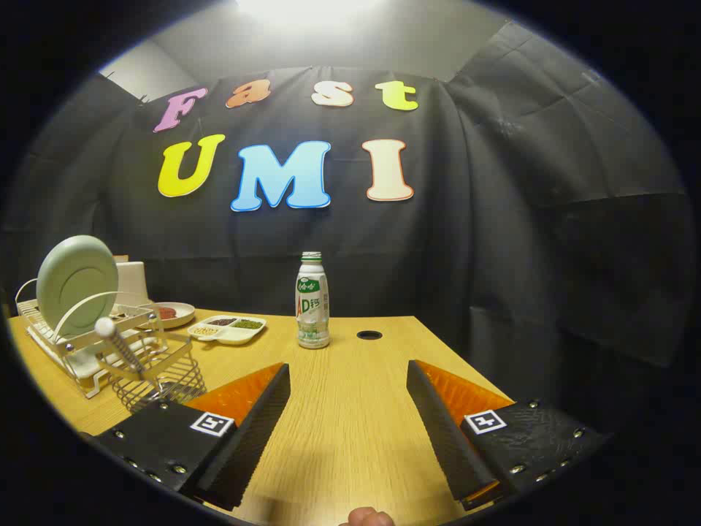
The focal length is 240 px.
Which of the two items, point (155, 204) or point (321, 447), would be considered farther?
point (155, 204)

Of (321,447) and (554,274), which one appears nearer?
(321,447)

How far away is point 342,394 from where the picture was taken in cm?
25.2

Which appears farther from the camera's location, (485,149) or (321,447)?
(485,149)

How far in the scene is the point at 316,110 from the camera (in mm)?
792

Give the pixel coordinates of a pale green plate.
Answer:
(77,283)

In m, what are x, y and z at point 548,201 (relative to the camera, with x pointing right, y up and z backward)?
(0.578, 0.217, -0.498)

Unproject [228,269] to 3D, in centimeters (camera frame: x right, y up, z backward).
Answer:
(-41.4, -2.1, -73.8)

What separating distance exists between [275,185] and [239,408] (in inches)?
31.99

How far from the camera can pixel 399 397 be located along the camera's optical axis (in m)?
0.241

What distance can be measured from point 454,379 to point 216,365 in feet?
1.139

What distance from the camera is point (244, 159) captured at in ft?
2.473

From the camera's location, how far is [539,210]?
0.528 m

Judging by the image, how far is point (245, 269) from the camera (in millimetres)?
746

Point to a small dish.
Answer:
[174,313]

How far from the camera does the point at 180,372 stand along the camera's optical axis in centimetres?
24.9

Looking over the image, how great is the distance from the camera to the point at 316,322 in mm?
415

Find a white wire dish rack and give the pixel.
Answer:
(74, 354)

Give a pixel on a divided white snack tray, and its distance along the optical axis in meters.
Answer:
(227, 329), 0.446 meters

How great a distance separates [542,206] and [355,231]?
61.5cm

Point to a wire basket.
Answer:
[163, 376]

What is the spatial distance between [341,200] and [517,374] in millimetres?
868

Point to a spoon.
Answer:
(119,345)
